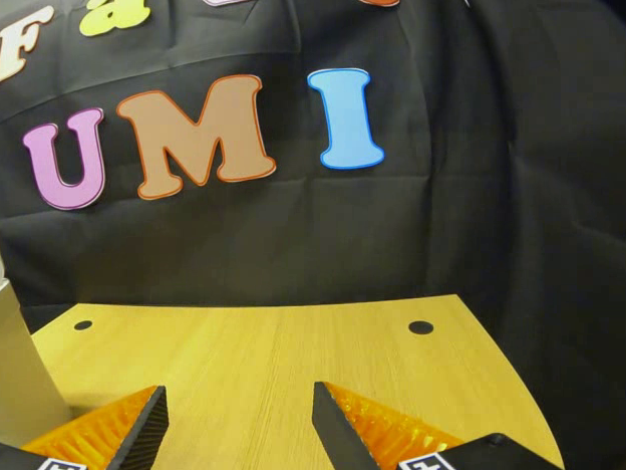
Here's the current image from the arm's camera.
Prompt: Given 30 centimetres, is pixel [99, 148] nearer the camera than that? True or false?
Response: false

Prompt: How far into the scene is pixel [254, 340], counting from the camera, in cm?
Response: ~65.3 centimetres

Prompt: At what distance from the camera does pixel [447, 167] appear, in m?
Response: ~0.837 metres

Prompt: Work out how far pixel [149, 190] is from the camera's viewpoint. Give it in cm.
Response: ~76.5 centimetres

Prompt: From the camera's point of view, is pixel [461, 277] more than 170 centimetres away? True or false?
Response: false

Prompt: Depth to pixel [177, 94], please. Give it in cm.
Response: ~72.5 centimetres

